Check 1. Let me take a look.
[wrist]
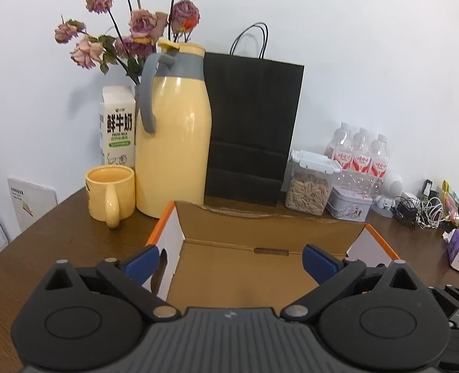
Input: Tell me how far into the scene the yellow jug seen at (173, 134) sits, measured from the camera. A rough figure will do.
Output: Roughly 35 centimetres.
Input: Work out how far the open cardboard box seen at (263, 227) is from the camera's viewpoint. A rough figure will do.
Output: Roughly 34 centimetres.
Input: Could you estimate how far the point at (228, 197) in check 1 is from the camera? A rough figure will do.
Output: Roughly 53 centimetres.
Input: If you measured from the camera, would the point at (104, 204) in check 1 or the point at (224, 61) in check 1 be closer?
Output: The point at (104, 204) in check 1.
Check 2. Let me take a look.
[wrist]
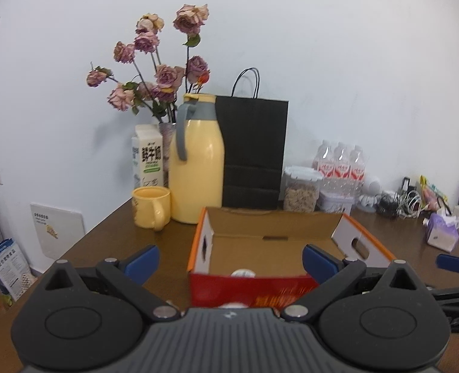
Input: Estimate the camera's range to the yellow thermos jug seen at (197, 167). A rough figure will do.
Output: Roughly 51 centimetres.
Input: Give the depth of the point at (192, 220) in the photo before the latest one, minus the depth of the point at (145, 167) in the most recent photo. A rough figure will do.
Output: -26 centimetres.
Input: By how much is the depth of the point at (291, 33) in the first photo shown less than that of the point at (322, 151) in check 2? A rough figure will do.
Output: 24 centimetres.
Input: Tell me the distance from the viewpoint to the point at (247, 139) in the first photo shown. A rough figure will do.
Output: Roughly 48 centimetres.
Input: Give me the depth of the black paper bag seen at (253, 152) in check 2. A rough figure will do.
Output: Roughly 64 centimetres.
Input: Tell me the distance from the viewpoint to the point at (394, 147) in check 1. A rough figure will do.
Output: Roughly 55 centimetres.
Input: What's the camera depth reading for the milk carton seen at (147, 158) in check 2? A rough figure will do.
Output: Roughly 59 centimetres.
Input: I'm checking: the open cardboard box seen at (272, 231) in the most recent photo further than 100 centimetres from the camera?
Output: No.
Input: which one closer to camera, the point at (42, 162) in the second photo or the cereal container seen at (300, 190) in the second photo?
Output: The cereal container seen at (300, 190) in the second photo.
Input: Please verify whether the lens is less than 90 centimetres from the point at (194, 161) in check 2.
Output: Yes.
